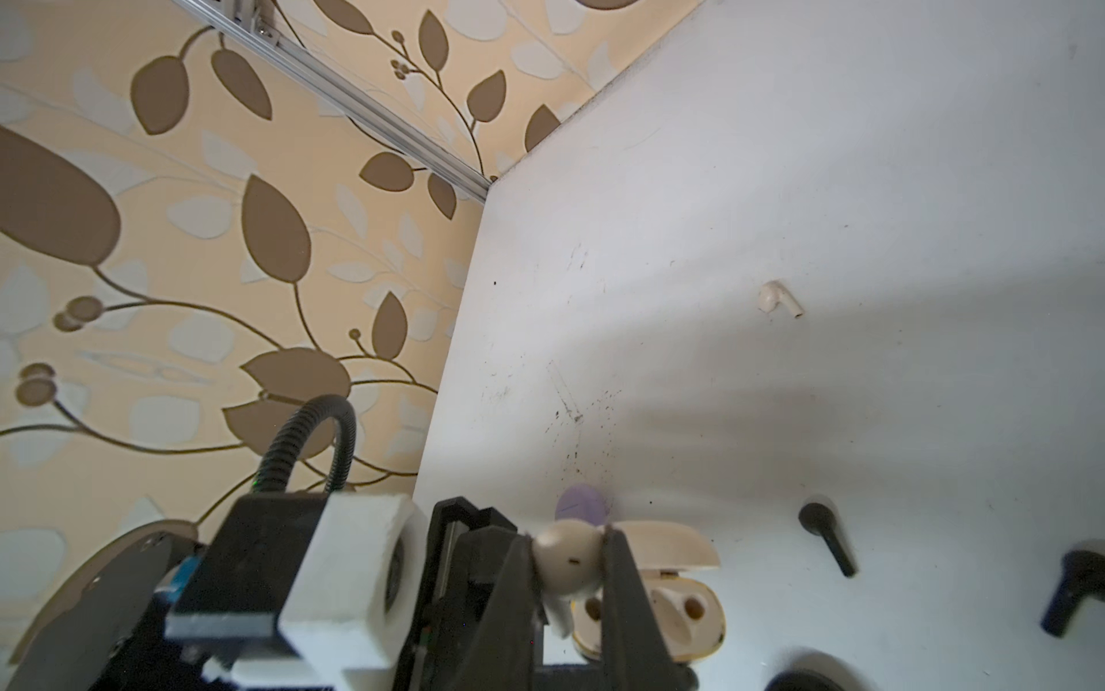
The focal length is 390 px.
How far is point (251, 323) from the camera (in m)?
0.54
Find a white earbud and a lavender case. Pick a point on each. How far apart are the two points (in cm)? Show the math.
White earbud: at (564, 560), depth ≈ 8.7 cm
Lavender case: at (582, 503), depth ≈ 30.9 cm
Gap in the image plane ≈ 8.0 cm
Depth gap = 30.9 - 8.7 = 22.2 cm
Straight-line distance = sqrt(gap in the image plane^2 + depth gap^2) = sqrt(8.0^2 + 22.2^2) = 23.6 cm
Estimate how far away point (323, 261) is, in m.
0.62
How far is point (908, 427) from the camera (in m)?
0.19
